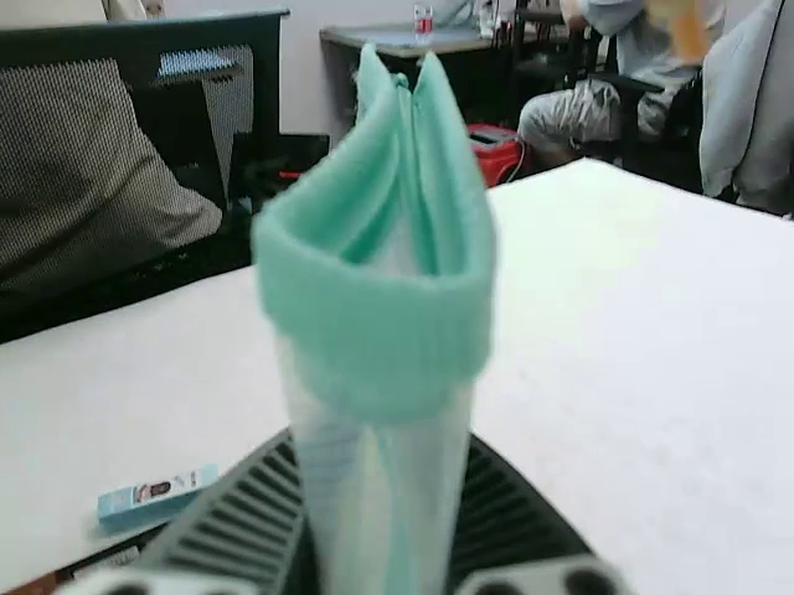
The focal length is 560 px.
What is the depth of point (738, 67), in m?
1.248
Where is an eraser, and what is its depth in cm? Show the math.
Location: (142, 502)
Opposite edges: (154, 481), (164, 518)
Size in the image = sqrt((164 - 154)^2 + (518 - 481)^2) = 38 px
Actual size ≈ 2.0 cm
Depth = focal length * actual size / size in the image = 560 * 2.0 / 38 = 29.5 cm
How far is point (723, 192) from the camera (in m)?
1.406
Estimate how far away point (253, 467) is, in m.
0.103
